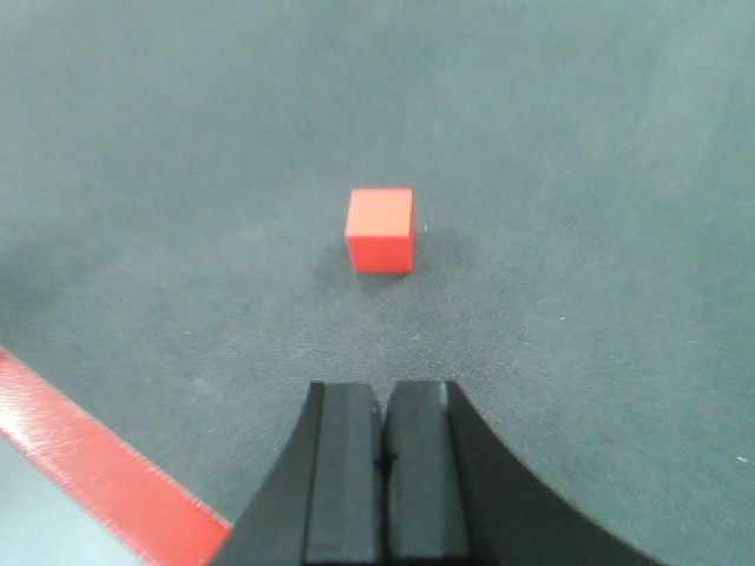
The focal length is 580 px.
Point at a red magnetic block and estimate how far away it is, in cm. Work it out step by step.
Position in the image: (381, 212)
Edge pixels: (380, 189), (380, 272)
Size in pixels = 272 - 189 = 83 px
Real size: about 4.8 cm
Depth = focal length * real size / size in pixels = 580 * 4.8 / 83 = 33.5 cm
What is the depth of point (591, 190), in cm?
37.2
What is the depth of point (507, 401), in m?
0.288
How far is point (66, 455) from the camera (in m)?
0.289
